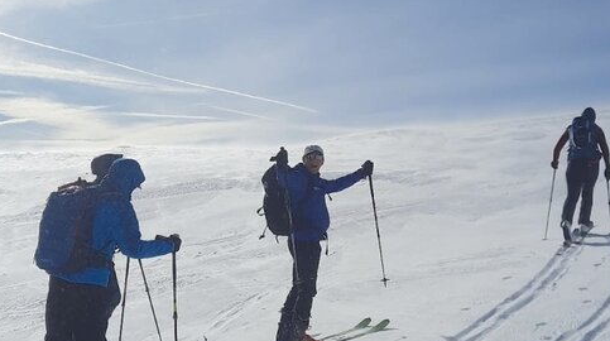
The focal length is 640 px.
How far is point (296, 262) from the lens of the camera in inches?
244

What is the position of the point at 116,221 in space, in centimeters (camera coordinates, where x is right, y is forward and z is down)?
(-137, 475, 37)

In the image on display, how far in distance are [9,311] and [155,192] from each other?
34.6 ft

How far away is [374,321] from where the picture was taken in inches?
281

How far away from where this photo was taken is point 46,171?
27339 millimetres

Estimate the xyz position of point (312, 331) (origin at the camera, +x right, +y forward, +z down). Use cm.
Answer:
(9, 713, 177)

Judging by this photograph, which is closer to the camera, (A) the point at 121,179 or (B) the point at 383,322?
(A) the point at 121,179

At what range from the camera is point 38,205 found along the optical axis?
63.5ft

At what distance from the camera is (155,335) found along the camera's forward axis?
777 cm

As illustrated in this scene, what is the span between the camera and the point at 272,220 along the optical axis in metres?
6.12

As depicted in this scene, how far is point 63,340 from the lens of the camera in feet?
16.1

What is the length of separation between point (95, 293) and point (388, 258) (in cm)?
687

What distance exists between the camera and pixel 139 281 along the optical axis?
11.1 m

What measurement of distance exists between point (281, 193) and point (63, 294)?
2128 mm

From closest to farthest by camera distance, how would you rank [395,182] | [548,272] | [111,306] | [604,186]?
[111,306] → [548,272] → [604,186] → [395,182]

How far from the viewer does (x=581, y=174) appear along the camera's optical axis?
9.68 metres

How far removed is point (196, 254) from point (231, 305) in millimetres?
3973

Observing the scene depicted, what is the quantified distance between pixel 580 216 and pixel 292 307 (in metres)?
5.81

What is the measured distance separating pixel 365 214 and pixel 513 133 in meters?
16.2

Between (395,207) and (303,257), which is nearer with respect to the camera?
(303,257)

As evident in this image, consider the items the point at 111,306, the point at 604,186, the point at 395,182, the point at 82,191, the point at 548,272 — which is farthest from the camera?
the point at 395,182

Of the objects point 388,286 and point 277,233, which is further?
point 388,286

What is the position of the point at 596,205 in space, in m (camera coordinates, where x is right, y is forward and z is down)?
(6.47, 14.01, 0.77)
